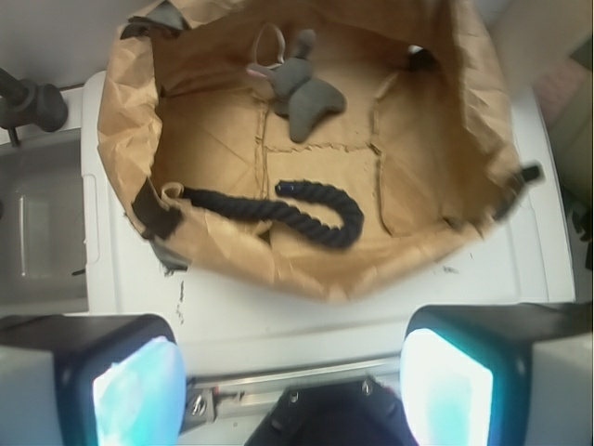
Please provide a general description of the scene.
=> An open, crumpled brown paper container rests on a white surface and holds a grey plush toy and a dark, twisted, rope-like object. Dark clips or pieces of tape are visible around the container's rim. Parts of a gripper with glowing bluish-white pads appear at the bottom corners, and a grey basin is partly visible at the left.
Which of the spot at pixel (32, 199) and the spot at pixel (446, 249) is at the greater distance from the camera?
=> The spot at pixel (32, 199).
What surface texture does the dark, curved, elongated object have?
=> It has a twisted, rope-like texture with ridges spiralling along its length.
